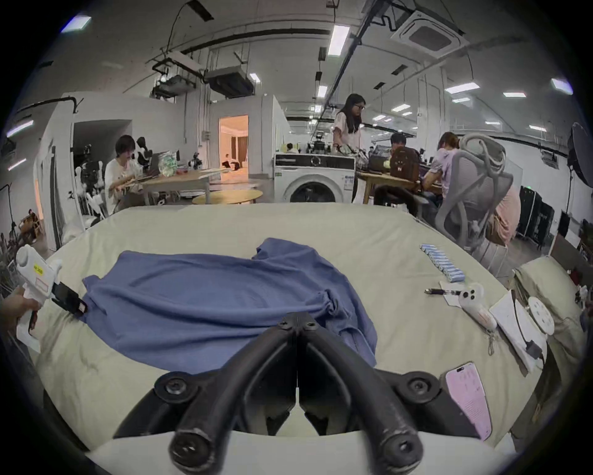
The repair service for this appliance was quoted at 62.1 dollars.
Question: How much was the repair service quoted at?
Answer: 62.1 dollars

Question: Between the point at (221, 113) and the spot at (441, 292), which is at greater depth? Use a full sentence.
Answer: Of the point at (221, 113) and the spot at (441, 292), the one farther from the camera is the point at (221, 113).

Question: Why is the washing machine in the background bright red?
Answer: It's actually white.

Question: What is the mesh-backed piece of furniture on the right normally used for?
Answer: It is a chair, used for sitting on, for example at a desk.

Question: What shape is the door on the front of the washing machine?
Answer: The door is round.

